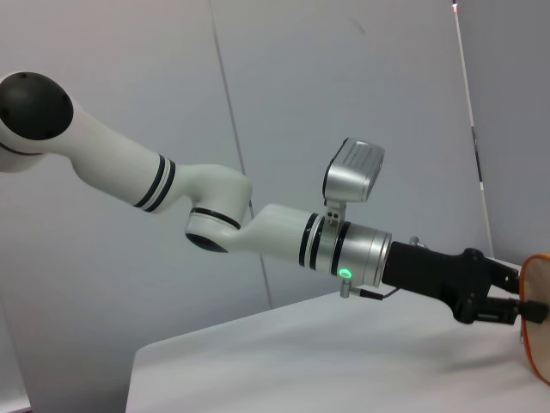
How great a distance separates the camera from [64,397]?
829 millimetres

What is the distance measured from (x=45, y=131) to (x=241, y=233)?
0.705 ft

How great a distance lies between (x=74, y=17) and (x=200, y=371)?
1.803 ft

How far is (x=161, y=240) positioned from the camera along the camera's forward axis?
2.775 ft

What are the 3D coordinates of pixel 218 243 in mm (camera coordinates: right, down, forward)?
(-68, 39, 565)

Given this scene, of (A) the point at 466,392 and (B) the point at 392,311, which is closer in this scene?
(A) the point at 466,392

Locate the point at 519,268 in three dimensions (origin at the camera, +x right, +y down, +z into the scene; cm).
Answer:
(38.0, 9.6, 83.8)

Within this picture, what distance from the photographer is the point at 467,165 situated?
3.085ft

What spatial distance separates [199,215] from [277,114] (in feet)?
1.166

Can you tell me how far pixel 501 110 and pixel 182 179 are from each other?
0.560 meters

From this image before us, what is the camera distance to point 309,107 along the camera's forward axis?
2.883 ft

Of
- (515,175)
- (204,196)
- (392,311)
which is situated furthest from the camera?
(515,175)

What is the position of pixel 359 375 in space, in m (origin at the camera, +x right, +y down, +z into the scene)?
(0.084, 0.179, 0.560)

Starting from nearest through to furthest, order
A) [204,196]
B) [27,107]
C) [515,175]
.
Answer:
[27,107] → [204,196] → [515,175]

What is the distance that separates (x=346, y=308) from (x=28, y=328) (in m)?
0.490

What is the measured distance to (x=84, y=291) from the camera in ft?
2.704

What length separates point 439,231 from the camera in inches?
37.15

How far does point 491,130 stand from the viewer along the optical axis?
2.903 ft

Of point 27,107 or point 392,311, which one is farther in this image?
point 392,311

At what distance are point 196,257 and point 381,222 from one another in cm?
32.9

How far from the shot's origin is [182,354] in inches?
28.10

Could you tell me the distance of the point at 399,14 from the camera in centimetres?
89.3
